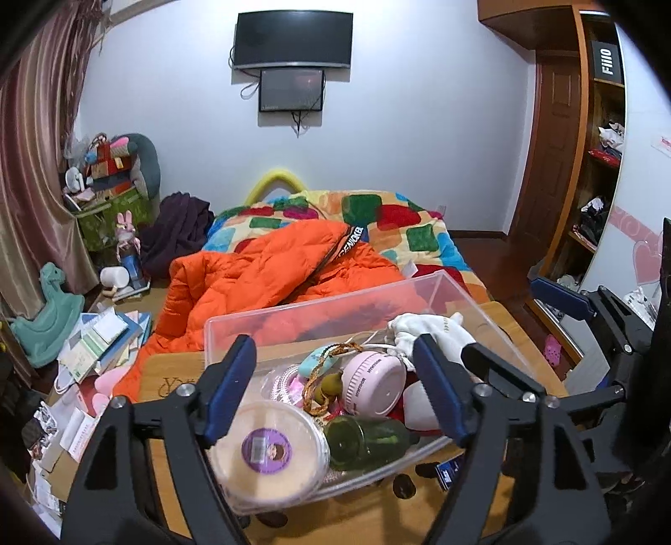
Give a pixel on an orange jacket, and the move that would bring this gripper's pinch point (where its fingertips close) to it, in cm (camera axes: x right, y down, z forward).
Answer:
(273,273), offset (-8.7, -3.2, 22.2)

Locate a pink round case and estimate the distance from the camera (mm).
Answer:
(371, 388), 176 mm

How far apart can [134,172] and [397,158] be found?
185.3cm

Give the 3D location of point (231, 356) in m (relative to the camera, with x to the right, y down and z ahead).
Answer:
(-0.041, 0.034, 0.091)

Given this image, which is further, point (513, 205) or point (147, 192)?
point (513, 205)

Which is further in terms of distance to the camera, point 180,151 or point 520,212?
point 520,212

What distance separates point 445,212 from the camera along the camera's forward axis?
6.696 feet

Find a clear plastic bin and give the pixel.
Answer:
(327, 310)

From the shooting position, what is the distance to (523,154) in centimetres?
175.2

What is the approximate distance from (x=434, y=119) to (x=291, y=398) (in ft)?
6.50

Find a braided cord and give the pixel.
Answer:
(329, 384)

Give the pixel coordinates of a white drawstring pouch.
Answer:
(436,331)

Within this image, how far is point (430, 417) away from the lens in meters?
0.17

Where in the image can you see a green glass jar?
[369,440]

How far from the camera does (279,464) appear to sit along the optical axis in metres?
0.11

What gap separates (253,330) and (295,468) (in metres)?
0.14

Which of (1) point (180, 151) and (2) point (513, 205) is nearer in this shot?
(1) point (180, 151)

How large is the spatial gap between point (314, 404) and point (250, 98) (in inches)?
67.62

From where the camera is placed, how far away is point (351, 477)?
0.395ft

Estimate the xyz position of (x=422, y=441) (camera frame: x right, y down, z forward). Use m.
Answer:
(0.079, 0.156, 0.188)

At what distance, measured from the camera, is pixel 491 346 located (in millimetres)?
211

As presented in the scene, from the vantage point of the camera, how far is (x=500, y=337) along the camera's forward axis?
202 millimetres

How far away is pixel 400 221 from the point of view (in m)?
0.85
